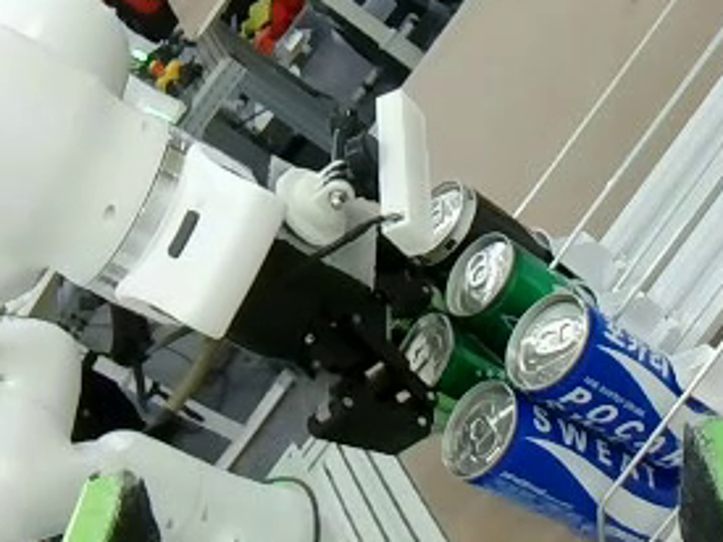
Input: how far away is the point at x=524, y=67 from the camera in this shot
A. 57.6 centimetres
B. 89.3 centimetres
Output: B
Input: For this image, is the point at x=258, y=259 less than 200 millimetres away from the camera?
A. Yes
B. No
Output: B
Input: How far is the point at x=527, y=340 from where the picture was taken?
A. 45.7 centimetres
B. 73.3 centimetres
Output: A
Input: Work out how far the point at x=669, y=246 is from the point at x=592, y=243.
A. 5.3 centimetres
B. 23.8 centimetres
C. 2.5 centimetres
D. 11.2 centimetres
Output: A
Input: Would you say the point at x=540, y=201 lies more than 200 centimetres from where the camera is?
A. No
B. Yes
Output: A
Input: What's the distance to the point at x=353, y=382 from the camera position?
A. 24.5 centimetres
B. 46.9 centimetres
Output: B
